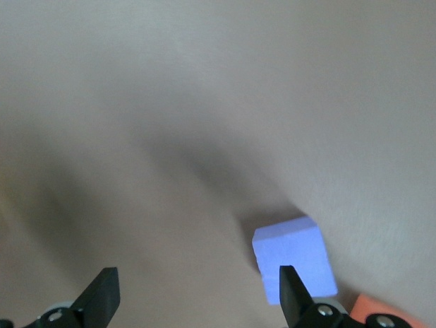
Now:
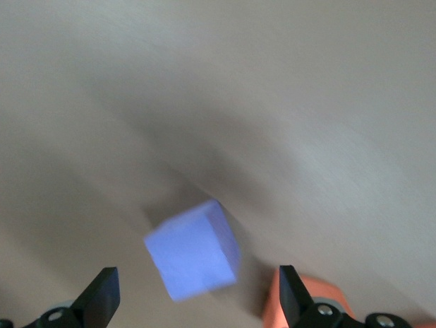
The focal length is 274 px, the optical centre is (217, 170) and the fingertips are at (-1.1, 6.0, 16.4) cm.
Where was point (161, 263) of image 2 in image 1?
[265, 266]
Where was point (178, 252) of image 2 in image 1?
[285, 258]
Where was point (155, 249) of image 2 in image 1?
[263, 252]
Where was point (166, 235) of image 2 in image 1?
[277, 240]
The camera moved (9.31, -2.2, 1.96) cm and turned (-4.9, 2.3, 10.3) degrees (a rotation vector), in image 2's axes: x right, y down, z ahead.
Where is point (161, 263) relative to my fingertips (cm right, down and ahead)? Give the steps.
In image 1: (265, 266)
Lens distortion: small
Without the rotation = (265, 266) rotated by (4.9, -2.3, -10.3) degrees = (267, 231)
Shift in x = 267 - 161 = 106 px
Pixels from centre = 267 - 217 = 50 px
Depth = (focal length * move right - pixels from centre * move ahead) / shift = (274 * 9.31 - 50 * 1.96) / 106 = (2550.94 - 98) / 106 = 2452.94 / 106 = 23.1 cm
Right of the camera = (x - centre x) * depth / focal length = (161 - 217) * 23.1 / 274 = -4.7 cm
Down from the camera = (y - centre y) * depth / focal length = (263 - 170) * 23.1 / 274 = 7.8 cm
Offset = (right, down, depth) - fingertips = (-4.7, 7.8, 23.1) - (-1.1, 6.0, 16.4) = (-3.6, 1.8, 6.7) cm
Between the fingers? no
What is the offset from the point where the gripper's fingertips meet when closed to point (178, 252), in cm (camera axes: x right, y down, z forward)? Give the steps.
In image 1: (285, 258)
Lens distortion: small
Without the rotation = (285, 258) rotated by (4.9, -2.3, -10.3) degrees = (284, 220)
Shift in x = 284 - 178 = 106 px
Pixels from centre = 284 - 217 = 67 px
Depth = (focal length * move right - pixels from centre * move ahead) / shift = (274 * 9.31 - 67 * 1.96) / 106 = (2550.94 - 131.32) / 106 = 2419.62 / 106 = 22.8 cm
Right of the camera = (x - centre x) * depth / focal length = (178 - 217) * 22.8 / 274 = -3.2 cm
Down from the camera = (y - centre y) * depth / focal length = (252 - 170) * 22.8 / 274 = 6.8 cm
Offset = (right, down, depth) - fingertips = (-3.2, 6.8, 22.8) - (-1.1, 6.0, 16.4) = (-2.1, 0.8, 6.4) cm
Between the fingers? no
